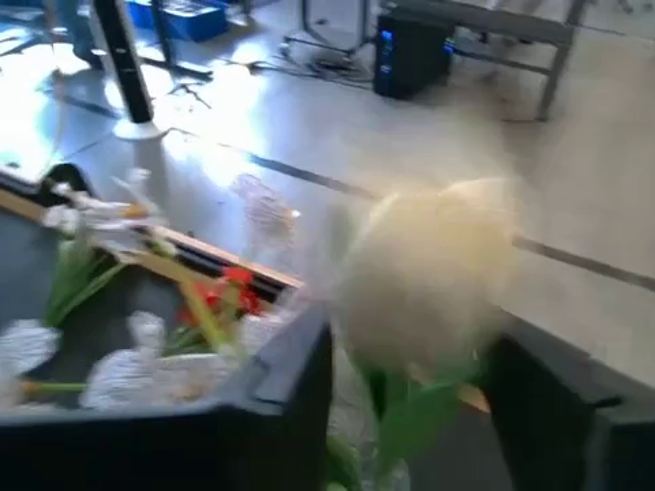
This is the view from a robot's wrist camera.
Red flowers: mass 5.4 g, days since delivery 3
> So which is further, the spot at (x=52, y=130) or the spot at (x=617, y=66)?
the spot at (x=617, y=66)
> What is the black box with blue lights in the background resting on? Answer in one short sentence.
It is resting on the floor.
> Which of the white flower at (x=431, y=295) or the spot at (x=67, y=306) is the shorter distance from the camera?
the white flower at (x=431, y=295)
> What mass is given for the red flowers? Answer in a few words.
5.4 g
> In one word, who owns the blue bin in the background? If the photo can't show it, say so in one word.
Unknown
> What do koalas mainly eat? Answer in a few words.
Eucalyptus leaves
> Depth-wise, the spot at (x=607, y=55) or the spot at (x=543, y=371): which comes first?
the spot at (x=543, y=371)
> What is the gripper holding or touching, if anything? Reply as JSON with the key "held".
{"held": "white flower with green leaves"}
